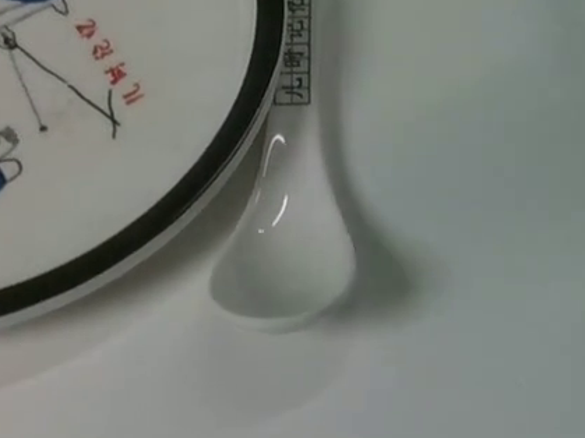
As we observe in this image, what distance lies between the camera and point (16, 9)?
398mm

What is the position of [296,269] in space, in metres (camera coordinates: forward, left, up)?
(0.342, -0.001, -0.014)

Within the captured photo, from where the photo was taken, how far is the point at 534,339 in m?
0.327

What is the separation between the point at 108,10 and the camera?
1.290 ft

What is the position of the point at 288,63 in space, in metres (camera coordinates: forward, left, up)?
(0.372, 0.001, 0.044)

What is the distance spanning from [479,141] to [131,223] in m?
0.099

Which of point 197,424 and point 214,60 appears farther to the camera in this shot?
point 214,60

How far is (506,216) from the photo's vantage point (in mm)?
347

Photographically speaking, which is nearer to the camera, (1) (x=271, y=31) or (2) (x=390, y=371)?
(2) (x=390, y=371)

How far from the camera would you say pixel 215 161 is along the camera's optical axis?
34.1 cm

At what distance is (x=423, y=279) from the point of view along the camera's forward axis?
341 mm

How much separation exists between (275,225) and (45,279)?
6.1cm

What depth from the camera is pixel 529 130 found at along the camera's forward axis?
0.360m

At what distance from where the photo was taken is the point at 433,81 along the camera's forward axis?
1.224ft

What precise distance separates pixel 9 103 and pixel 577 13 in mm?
166

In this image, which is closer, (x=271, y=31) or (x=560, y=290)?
(x=560, y=290)

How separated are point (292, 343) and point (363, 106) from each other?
77 mm

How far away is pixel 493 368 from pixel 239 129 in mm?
93

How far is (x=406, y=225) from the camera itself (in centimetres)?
35.0

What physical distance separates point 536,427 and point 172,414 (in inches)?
3.69

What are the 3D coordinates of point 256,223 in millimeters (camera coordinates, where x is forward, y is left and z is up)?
(352, 10, -1)
